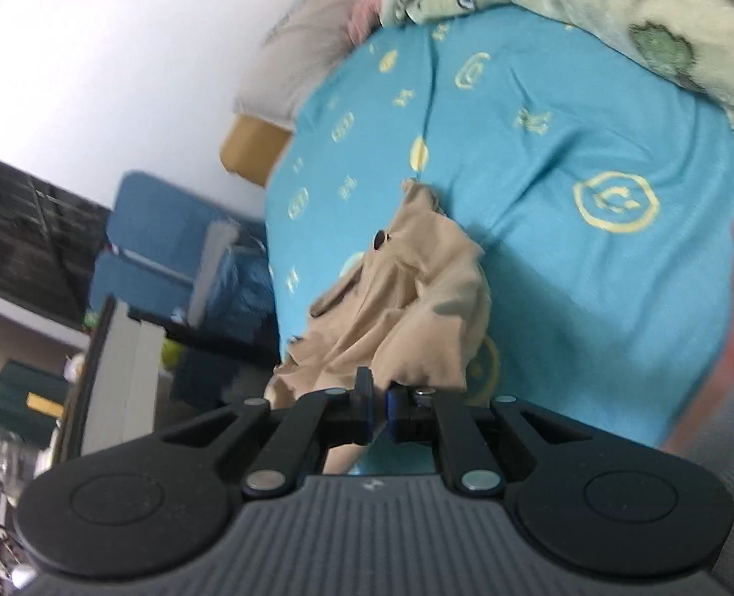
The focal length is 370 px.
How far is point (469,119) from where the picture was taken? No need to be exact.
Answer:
Approximately 43 cm
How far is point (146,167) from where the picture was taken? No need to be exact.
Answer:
Approximately 123 cm
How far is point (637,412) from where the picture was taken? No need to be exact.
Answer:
Approximately 18 cm
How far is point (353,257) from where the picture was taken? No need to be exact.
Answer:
Approximately 53 cm
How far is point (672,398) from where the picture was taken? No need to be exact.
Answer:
Approximately 17 cm
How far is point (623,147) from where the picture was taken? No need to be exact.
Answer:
Approximately 25 cm
